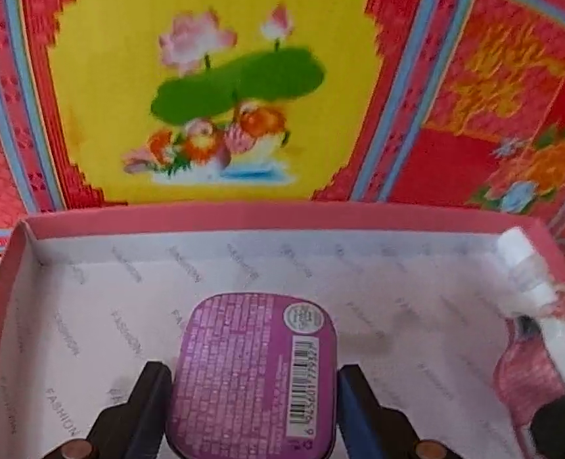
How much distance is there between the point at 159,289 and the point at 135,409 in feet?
0.32

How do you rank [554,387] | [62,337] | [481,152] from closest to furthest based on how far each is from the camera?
[554,387] < [62,337] < [481,152]

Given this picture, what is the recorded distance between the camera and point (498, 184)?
216mm

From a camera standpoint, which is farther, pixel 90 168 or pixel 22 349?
pixel 90 168

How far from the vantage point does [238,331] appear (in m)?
0.12

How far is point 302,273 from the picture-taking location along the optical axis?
7.89 inches

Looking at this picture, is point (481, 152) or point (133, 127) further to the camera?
point (481, 152)

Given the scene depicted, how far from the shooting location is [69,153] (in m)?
0.17

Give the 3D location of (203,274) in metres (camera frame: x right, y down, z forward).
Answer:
(-0.038, 0.022, 0.191)

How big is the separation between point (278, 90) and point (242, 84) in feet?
0.05

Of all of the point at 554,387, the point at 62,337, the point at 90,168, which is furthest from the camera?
the point at 90,168

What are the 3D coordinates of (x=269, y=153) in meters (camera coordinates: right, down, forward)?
(-0.006, -0.036, 0.186)

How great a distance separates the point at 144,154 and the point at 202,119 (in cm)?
3.3

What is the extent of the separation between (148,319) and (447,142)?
17.0cm

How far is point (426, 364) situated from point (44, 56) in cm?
21.8

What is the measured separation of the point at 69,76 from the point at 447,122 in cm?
17.2

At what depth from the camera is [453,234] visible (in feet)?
0.75

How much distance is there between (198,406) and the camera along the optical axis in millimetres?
103

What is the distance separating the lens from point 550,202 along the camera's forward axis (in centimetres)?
23.3

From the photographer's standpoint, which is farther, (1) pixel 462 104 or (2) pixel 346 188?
(2) pixel 346 188

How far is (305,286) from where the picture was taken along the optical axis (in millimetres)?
196

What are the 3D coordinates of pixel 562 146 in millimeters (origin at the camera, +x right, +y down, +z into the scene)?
(169, -54, 195)

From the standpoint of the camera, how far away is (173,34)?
0.445 feet
